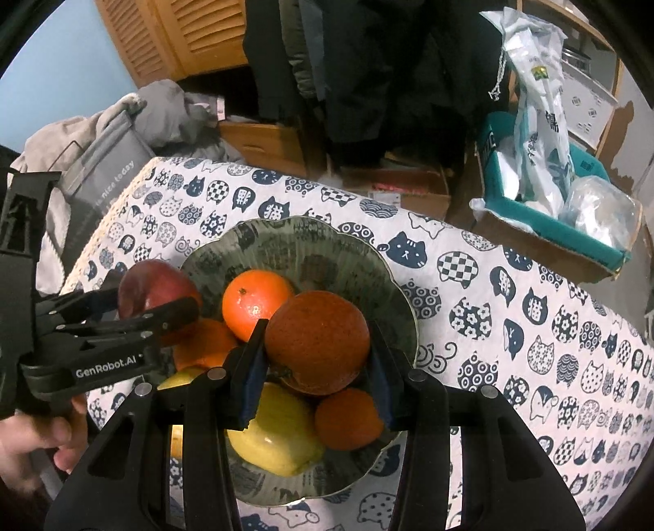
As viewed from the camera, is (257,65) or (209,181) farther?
(257,65)

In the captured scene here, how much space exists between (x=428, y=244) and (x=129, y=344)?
24.5cm

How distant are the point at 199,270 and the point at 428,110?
1.520 ft

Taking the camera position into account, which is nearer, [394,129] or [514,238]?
[514,238]

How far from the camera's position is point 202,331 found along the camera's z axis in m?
0.193

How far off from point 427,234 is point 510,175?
27.1 cm

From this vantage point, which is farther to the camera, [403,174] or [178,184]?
[403,174]

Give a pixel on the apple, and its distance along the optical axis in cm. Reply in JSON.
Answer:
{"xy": [153, 286], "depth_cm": 15.2}

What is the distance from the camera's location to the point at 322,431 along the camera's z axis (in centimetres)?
13.4

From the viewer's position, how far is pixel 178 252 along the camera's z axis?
0.302m

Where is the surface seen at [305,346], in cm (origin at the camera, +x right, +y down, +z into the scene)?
(-0.4, 3.0, 8.9)

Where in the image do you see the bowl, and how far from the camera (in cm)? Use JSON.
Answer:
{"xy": [311, 237], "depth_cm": 25.9}

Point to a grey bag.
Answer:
(102,163)

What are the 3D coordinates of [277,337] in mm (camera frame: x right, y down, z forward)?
(-15, 28, 95)

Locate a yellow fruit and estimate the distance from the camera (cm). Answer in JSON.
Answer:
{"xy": [278, 429], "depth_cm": 13.4}

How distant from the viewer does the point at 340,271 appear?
0.240 meters

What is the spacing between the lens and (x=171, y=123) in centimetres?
53.5

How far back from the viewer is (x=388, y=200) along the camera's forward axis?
0.553 m

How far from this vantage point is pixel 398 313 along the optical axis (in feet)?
0.574

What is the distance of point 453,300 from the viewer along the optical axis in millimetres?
192

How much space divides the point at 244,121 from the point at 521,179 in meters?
0.793

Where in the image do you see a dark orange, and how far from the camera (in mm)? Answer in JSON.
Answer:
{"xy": [317, 341], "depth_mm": 89}
